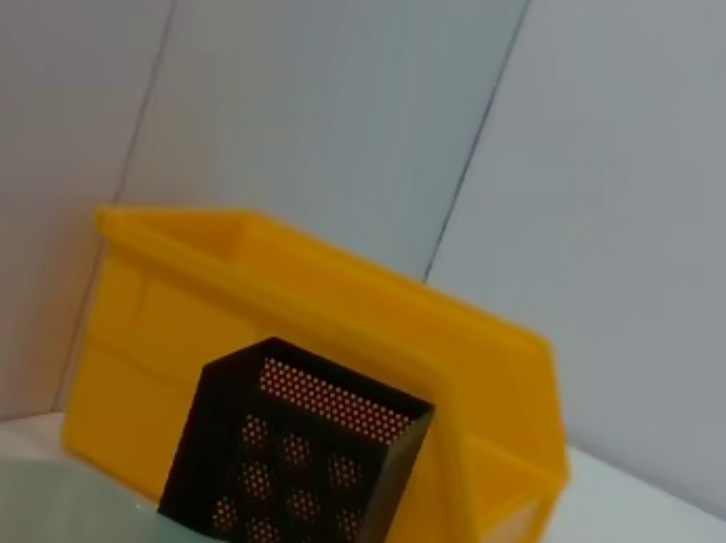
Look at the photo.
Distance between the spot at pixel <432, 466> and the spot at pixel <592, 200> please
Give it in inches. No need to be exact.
18 in
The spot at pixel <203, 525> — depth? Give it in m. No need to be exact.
0.45 m
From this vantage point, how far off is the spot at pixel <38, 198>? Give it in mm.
575 mm
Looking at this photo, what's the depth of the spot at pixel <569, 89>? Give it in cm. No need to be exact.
94 cm
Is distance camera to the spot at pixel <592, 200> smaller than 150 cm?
yep
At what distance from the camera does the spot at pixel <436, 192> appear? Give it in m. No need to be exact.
0.95 m
